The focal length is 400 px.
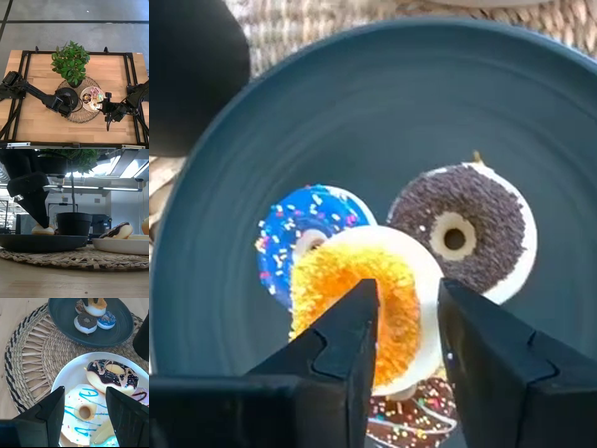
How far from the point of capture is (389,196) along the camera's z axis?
15.3 cm

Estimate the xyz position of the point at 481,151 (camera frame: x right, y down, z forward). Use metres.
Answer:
(0.039, -0.026, 0.147)

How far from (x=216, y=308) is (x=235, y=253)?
2.3cm

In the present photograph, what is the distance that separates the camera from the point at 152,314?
5.95 inches

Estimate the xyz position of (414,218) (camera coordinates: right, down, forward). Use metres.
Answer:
(0.013, -0.002, 0.131)

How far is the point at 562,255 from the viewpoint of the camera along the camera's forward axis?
0.443ft

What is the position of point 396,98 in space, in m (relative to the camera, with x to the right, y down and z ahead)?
(0.009, -0.047, 0.153)

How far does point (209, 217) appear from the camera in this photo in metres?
0.161

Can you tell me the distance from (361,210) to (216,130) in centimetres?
6.7

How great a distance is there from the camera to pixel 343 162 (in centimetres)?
15.9

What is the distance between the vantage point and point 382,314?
0.344 ft

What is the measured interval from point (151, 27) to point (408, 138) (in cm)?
9.4

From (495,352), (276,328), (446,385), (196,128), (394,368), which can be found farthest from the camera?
(196,128)

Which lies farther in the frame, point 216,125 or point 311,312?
point 216,125

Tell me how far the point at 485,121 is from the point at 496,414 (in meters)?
0.105

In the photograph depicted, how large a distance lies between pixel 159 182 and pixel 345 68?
0.117 metres

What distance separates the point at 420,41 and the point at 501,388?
4.63 inches

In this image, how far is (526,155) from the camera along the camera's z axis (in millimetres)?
141

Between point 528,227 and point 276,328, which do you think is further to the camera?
point 276,328

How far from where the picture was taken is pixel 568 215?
5.35 inches

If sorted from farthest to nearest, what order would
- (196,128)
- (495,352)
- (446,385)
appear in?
(196,128)
(446,385)
(495,352)

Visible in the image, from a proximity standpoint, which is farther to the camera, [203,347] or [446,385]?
[203,347]

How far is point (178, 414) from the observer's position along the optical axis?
3.4cm
